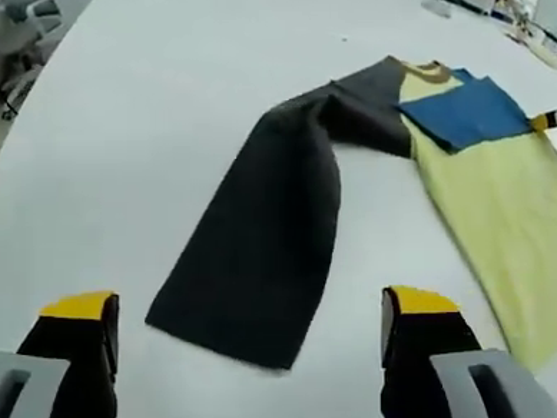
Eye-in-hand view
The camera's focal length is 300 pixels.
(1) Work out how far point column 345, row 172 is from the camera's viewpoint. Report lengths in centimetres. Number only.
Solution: 25.7
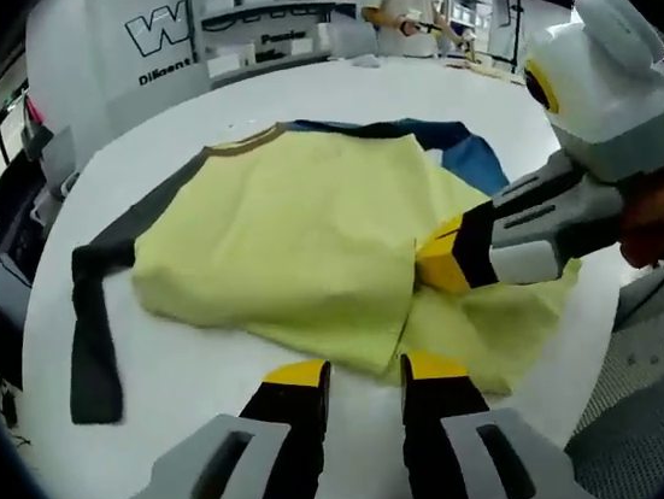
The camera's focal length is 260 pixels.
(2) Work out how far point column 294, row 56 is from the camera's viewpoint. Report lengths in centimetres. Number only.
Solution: 167.6
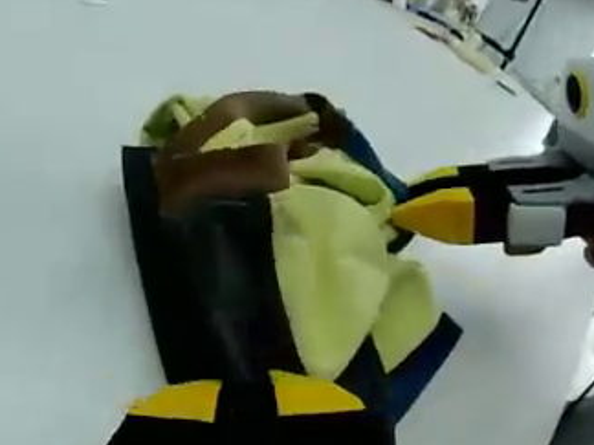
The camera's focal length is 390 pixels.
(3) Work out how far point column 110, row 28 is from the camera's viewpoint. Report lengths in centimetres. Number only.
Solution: 31.0
